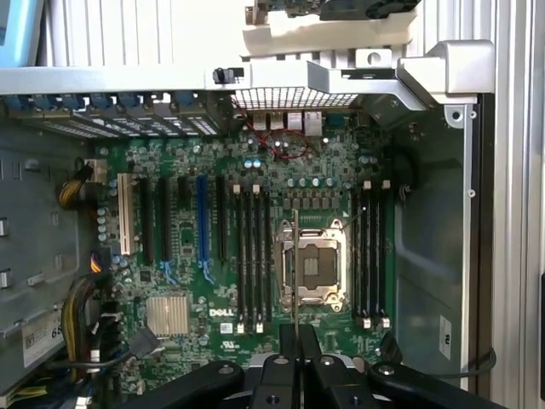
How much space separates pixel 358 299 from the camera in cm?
36.9

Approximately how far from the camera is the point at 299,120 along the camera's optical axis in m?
0.333

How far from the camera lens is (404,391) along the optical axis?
0.092 m

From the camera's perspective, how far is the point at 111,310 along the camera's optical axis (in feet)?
1.196

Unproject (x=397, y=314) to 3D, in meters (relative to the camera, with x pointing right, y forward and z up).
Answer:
(0.137, 0.365, -0.116)

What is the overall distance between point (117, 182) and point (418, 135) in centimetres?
29.8

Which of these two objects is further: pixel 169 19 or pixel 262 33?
pixel 169 19

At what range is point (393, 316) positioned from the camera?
1.207ft

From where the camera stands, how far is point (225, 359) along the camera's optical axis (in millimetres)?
373

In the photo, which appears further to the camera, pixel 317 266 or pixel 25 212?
pixel 317 266

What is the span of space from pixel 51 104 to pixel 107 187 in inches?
5.25

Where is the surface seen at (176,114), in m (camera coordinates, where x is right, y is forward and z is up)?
(-0.073, 0.256, 0.072)

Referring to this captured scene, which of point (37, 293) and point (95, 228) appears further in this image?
point (95, 228)

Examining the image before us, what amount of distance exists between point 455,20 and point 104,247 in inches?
18.44

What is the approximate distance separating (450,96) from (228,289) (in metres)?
0.277

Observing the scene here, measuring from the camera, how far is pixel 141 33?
1.214ft

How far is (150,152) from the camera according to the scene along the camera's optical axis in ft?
1.186

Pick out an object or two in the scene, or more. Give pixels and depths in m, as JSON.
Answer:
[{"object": "small silver cooling block", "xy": [167, 315], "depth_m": 0.366}]
